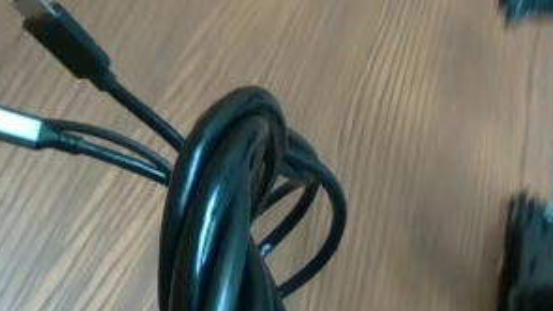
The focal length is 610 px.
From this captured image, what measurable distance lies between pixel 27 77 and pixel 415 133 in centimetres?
38.5

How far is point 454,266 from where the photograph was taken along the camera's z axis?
0.580m

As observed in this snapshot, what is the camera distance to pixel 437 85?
706 mm

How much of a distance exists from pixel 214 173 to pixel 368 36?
0.624 meters

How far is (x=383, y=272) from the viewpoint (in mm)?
536

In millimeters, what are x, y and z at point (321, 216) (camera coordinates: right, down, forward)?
(38, 53, 532)

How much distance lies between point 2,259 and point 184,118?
0.630 ft

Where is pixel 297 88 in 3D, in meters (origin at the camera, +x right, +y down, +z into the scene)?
(0.018, -0.063, 0.595)

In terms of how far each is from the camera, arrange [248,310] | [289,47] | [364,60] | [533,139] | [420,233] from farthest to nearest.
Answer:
1. [533,139]
2. [364,60]
3. [289,47]
4. [420,233]
5. [248,310]

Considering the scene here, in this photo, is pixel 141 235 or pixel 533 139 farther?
pixel 533 139

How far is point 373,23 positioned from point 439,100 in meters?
0.112

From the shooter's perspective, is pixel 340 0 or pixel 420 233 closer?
pixel 420 233

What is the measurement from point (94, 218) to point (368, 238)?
243 millimetres

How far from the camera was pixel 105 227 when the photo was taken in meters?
0.429

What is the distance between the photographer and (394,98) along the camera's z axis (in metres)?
0.659

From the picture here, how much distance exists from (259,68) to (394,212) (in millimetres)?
185

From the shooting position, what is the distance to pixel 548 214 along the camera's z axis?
653 millimetres

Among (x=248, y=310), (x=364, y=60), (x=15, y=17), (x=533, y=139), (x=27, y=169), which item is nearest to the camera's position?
(x=248, y=310)

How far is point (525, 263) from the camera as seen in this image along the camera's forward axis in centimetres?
59.6

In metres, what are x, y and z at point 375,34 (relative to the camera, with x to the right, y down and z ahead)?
(0.107, -0.132, 0.696)

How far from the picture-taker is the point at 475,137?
0.691 metres

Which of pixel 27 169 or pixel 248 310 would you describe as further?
pixel 27 169

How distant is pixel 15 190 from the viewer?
41.0cm
